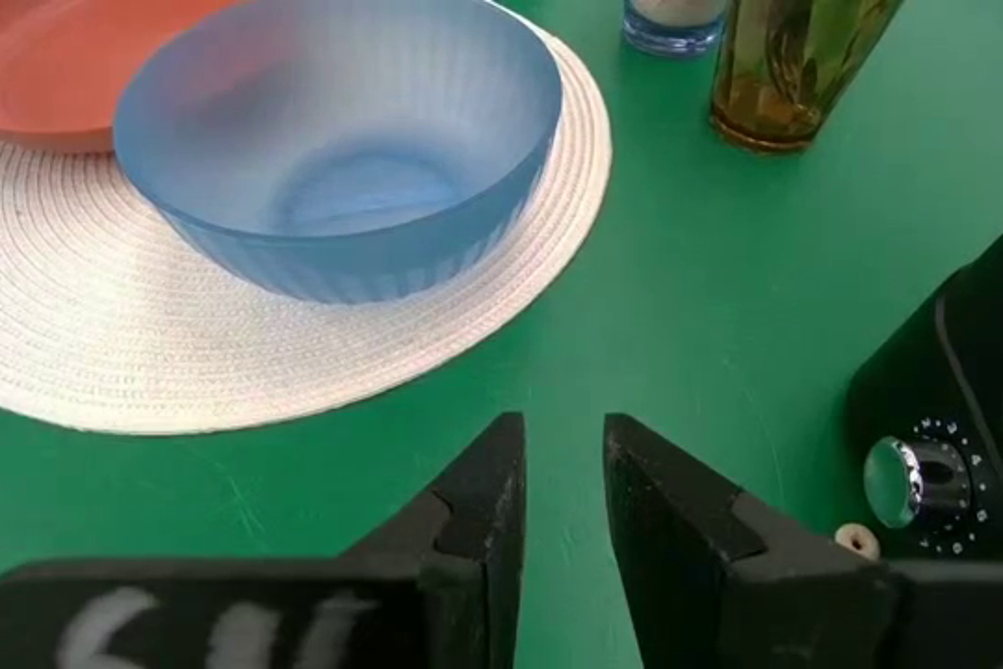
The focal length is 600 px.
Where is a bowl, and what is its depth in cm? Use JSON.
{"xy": [335, 123], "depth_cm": 31.2}
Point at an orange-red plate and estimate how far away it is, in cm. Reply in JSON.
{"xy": [28, 62], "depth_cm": 35.4}
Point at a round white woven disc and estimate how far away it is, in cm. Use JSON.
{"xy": [78, 318], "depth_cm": 25.6}
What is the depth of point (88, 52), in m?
0.371
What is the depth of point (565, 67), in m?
0.367
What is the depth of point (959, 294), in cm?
17.7
